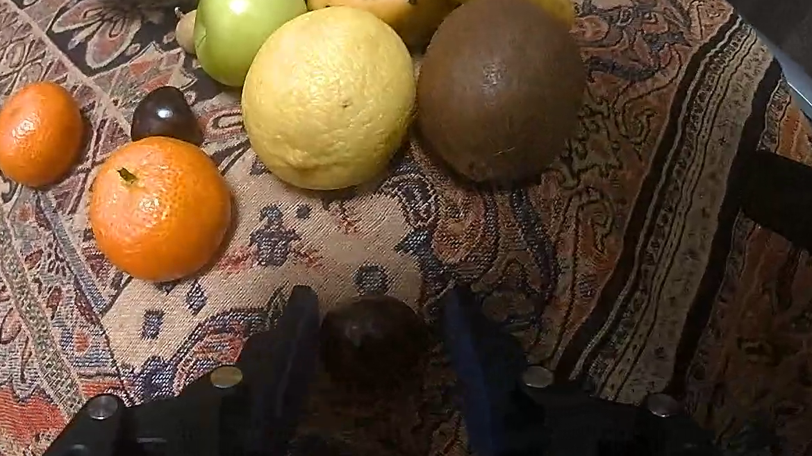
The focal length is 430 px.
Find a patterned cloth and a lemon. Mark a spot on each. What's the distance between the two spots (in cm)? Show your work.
Patterned cloth: at (626, 270), depth: about 12.8 cm
Lemon: at (329, 91), depth: about 10.8 cm
Gap across the image: about 11.1 cm
Depth gap = 12.8 - 10.8 = 2.0 cm
Distance = sqrt(gap across the image^2 + depth gap^2) = sqrt(11.1^2 + 2.0^2) = 11.3 cm
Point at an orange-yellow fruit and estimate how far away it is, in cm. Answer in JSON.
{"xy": [39, 126], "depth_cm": 13.1}
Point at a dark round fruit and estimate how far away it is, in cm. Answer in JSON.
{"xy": [163, 114], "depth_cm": 14.3}
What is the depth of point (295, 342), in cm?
9.2
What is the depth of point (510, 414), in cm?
7.0
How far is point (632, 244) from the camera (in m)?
0.132
